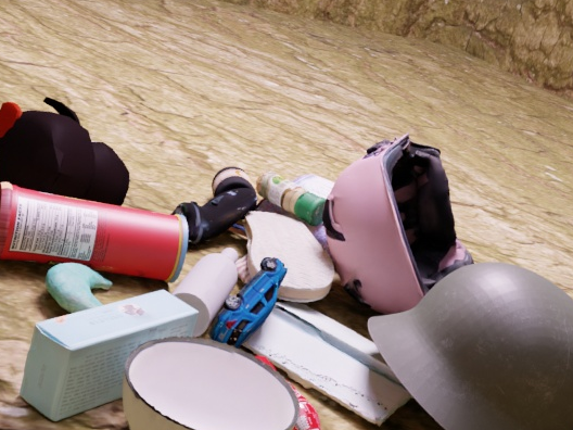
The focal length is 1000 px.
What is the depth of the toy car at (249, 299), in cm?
107.2
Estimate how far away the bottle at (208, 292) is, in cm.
113.2
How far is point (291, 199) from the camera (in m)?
1.351
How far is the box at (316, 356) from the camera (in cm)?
106.8
